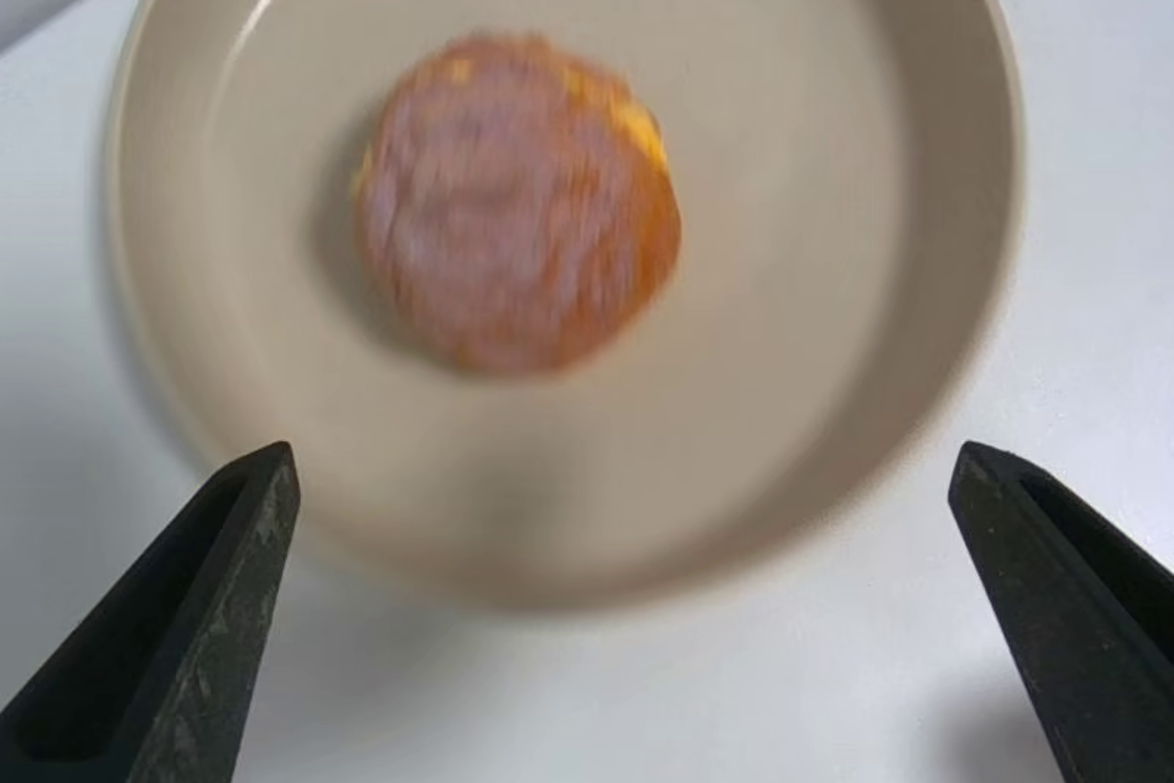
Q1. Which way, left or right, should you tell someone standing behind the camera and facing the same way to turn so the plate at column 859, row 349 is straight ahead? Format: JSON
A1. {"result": "right"}

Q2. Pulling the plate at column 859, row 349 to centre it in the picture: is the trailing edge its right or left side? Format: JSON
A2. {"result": "right"}

